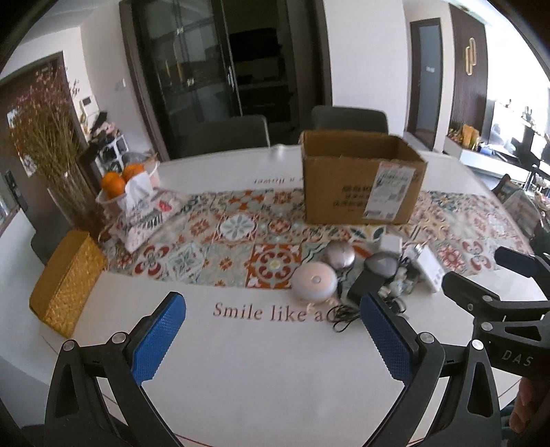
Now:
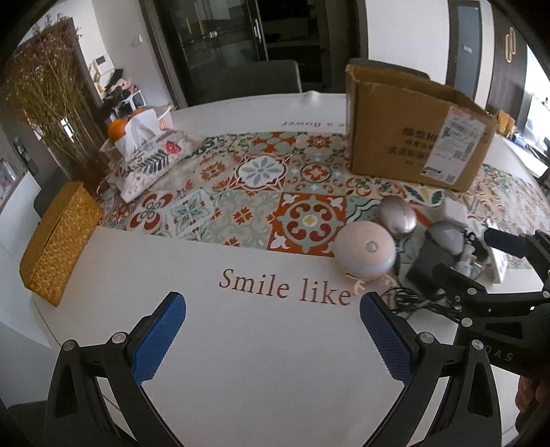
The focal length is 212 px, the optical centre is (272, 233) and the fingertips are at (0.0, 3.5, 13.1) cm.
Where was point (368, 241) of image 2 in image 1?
[314, 276]
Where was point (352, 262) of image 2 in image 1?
[303, 291]
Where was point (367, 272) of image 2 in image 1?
[313, 297]
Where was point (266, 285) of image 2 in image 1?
[246, 312]
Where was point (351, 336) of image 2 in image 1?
[308, 342]
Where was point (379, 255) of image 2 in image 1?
[322, 285]
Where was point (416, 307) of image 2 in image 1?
[352, 318]
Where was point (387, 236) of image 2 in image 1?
[329, 271]
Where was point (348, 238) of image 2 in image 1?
[300, 275]
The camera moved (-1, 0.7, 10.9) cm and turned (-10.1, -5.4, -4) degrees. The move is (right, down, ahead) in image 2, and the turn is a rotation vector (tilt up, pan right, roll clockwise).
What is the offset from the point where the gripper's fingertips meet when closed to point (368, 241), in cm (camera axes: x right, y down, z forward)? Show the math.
In image 1: (314, 276)
Lens distortion: too large to triangulate
Estimated depth: about 20.6 cm
Right of the camera: about 10.1 cm
Down from the camera: about 0.8 cm
Offset = (right, down, depth) - fingertips = (10.1, 0.8, 20.6) - (0.0, 3.5, 13.1) = (10.1, -2.7, 7.5) cm
Is that point where the fingertips would close? no
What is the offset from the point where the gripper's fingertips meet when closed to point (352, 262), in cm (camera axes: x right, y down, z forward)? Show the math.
In image 1: (303, 291)
Lens distortion: too large to triangulate
Estimated depth: about 20.4 cm
Right of the camera: about 8.2 cm
Down from the camera: about 2.9 cm
Offset = (right, down, depth) - fingertips = (8.2, 2.9, 20.4) - (0.0, 3.5, 13.1) = (8.2, -0.6, 7.3) cm
Is that point where the fingertips would close? no
